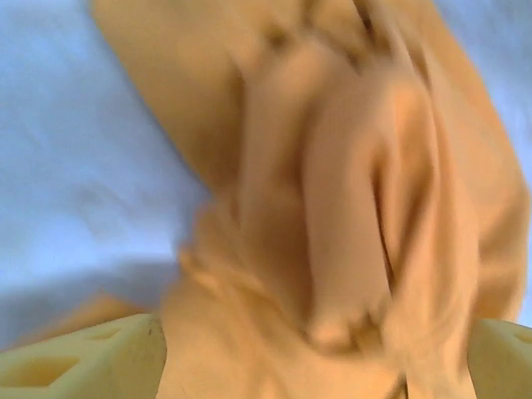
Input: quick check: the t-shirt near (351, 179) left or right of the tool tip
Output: The t-shirt near (351, 179) is positioned to the gripper's right.
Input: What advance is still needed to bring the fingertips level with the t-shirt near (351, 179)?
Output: The fingertips would come level with the t-shirt near (351, 179) after a forward move of 0.080 meters.
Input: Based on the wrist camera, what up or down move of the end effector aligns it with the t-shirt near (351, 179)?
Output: In the gripper frame, the vertical correction needed to align with the t-shirt near (351, 179) is 0.006 meters up.
